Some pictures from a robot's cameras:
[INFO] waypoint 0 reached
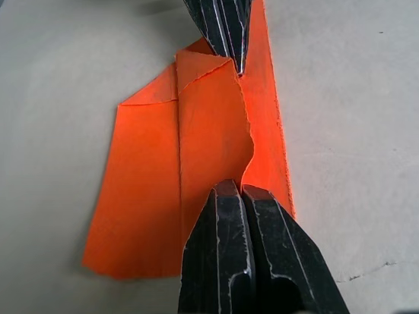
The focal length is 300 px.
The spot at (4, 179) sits 13.0 centimetres from the camera.
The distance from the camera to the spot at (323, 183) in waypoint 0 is 10.0 centimetres.
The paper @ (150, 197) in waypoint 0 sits 11.3 centimetres from the camera.
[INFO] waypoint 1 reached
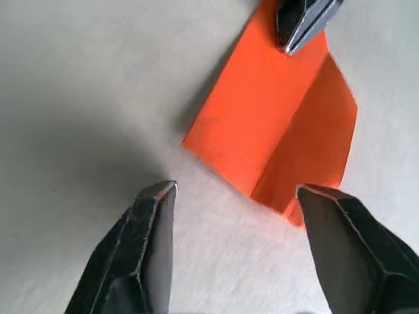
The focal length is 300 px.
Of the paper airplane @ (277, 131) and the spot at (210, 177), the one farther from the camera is the paper airplane @ (277, 131).
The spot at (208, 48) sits 12.4 centimetres from the camera.
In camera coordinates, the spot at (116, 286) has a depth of 6.0 centimetres.
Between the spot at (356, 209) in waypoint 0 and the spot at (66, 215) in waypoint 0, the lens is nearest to the spot at (356, 209) in waypoint 0.
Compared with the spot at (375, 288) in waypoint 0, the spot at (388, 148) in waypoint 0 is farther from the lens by 2.1 centimetres.
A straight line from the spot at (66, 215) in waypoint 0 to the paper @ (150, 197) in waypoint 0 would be 3.3 centimetres long.
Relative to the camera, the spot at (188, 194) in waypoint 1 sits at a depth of 11.3 centimetres.
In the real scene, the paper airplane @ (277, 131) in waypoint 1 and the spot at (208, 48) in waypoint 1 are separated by 5.0 centimetres, point to point.
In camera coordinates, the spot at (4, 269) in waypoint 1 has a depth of 8.2 centimetres.
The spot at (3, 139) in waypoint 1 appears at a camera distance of 8.4 centimetres.
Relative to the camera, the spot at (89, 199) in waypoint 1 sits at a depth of 9.4 centimetres.
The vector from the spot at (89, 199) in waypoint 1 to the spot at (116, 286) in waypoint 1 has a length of 4.1 centimetres.
